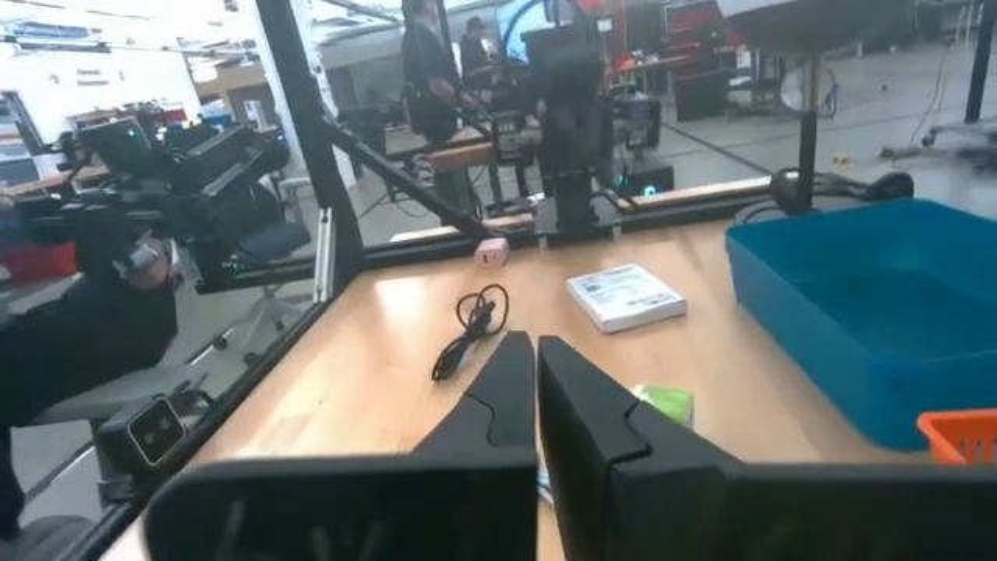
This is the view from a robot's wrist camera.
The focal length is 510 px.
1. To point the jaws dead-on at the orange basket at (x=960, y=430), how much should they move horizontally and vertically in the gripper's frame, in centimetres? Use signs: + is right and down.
[20.7, 9.6]
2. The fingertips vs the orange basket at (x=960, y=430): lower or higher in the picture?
higher
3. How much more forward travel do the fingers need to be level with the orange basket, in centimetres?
10.1
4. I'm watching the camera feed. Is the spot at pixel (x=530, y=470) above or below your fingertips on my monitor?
below
